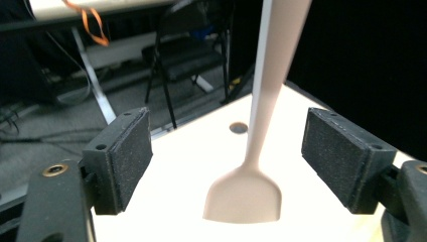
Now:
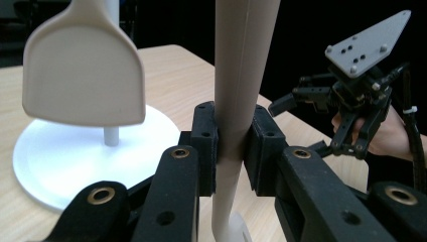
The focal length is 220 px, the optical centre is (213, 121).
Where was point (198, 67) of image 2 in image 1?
[302, 108]
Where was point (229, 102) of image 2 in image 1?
moved
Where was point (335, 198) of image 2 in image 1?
on the gripper
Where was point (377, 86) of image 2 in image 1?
out of view
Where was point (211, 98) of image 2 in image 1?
hidden
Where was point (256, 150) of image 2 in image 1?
on the gripper
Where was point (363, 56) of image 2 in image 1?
out of view
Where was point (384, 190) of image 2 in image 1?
on the gripper
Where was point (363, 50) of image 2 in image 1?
out of view
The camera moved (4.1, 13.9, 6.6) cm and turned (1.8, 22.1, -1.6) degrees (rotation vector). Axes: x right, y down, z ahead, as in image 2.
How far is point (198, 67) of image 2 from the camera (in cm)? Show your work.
Match in image 1: (302, 108)
Lens distortion: small
Corrected for the turn = (302, 108) rotated by (-1.8, -22.1, 1.6) degrees = (213, 117)
Parallax in y = 117 - 67 = 50 px
Pixels from centre = 117 - 121 = -4 px
Depth = (focal length * move down - pixels from centre * move ahead) / parallax = (220 * 13.9 - (-4) * 6.6) / 50 = (3058 - (-26.4)) / 50 = 3084.4 / 50 = 61.7 cm
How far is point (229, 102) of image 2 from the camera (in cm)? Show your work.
Match in image 1: it moved, so can't triangulate
Depth by eye: about 7.9 cm
